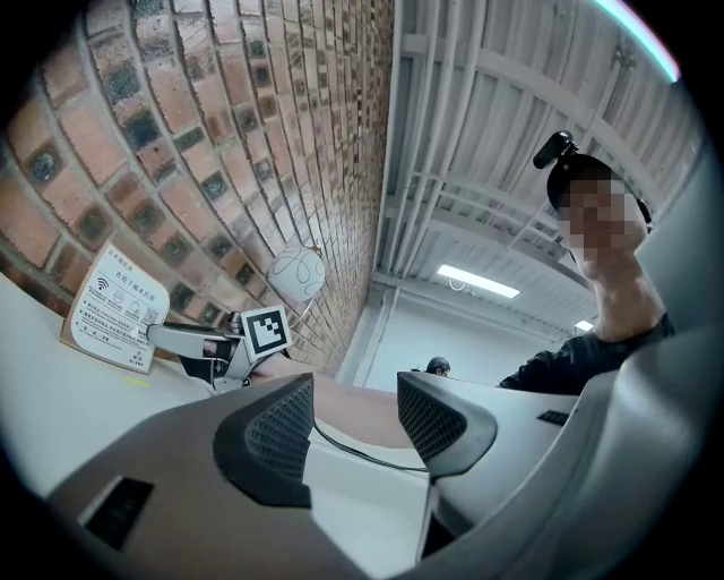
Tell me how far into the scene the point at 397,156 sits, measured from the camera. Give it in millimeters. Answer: Looks like 1648 mm.
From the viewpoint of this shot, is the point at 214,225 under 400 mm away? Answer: Yes.
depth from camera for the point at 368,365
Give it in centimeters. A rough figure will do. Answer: About 284 cm.
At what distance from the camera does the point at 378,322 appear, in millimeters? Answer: About 3203 mm from the camera.
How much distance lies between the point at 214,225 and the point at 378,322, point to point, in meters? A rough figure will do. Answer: Around 3.12 m, point to point.
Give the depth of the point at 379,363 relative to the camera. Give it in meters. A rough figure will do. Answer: It's roughly 2.99 m from the lens.
